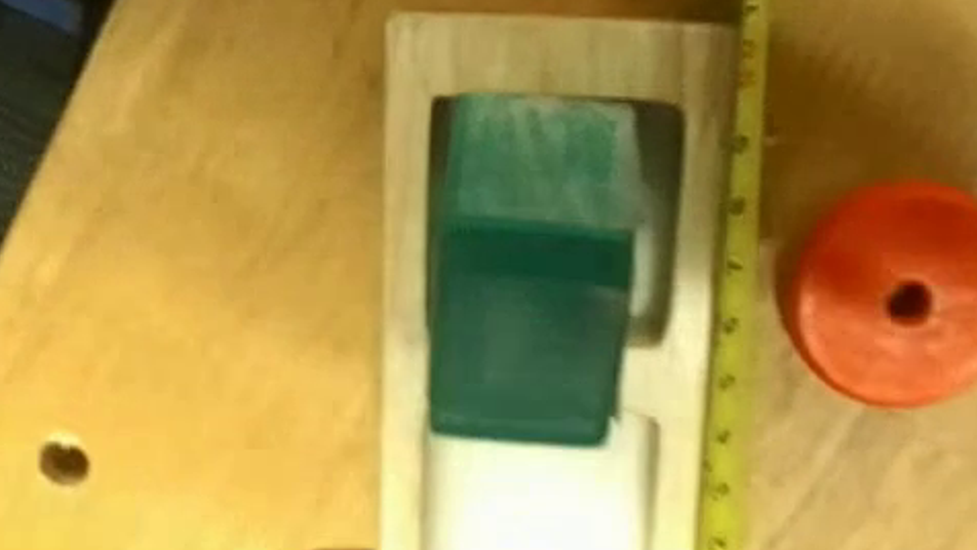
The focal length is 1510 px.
If the arm carries something sideways from the green block at (538,191) to the tape measure at (737,249), which direction does it move across the picture, left or right? -> right
Which way could the green block at (538,191) slide in the image and risk hitting the tape measure at (737,249), left or right? -> right
